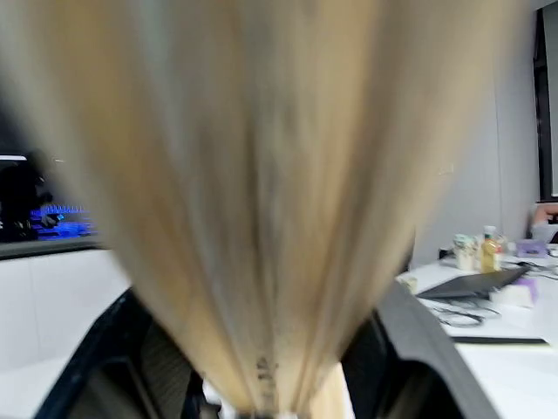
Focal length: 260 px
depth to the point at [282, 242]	5.8 cm
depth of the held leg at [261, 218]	5.6 cm
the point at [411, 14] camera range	4.3 cm
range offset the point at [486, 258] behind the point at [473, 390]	99.3 cm
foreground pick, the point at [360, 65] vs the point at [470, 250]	The point at [360, 65]
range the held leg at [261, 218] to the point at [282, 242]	0.7 cm
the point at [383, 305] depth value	6.2 cm
